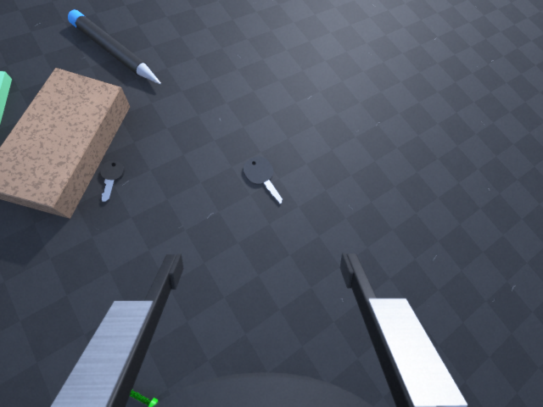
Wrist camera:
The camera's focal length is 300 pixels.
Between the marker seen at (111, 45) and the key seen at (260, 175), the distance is twenty centimetres.
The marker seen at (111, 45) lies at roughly thirty centimetres from the camera.
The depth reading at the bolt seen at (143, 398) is twenty-one centimetres.
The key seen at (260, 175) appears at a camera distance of twenty-eight centimetres.
